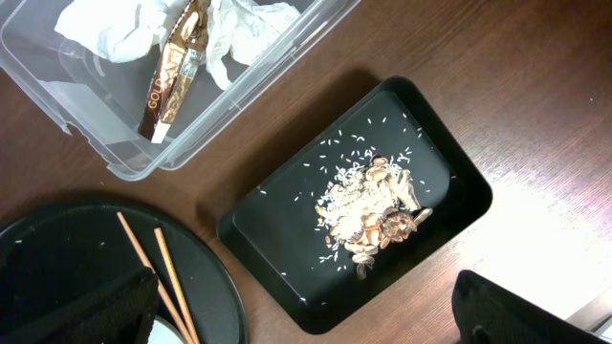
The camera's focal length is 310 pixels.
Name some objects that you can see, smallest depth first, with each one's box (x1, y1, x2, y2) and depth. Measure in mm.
crumpled white tissue: [55, 0, 186, 62]; 317 mm
brown gold wrapper: [139, 0, 209, 143]; 321 mm
crumpled white tissue: [206, 0, 300, 90]; 324 mm
clear plastic bin: [0, 0, 360, 181]; 346 mm
food scrap pile: [315, 157, 432, 279]; 375 mm
wooden chopstick: [155, 227, 200, 344]; 382 mm
black rectangular tray: [217, 77, 492, 333]; 389 mm
black round tray: [0, 199, 249, 343]; 391 mm

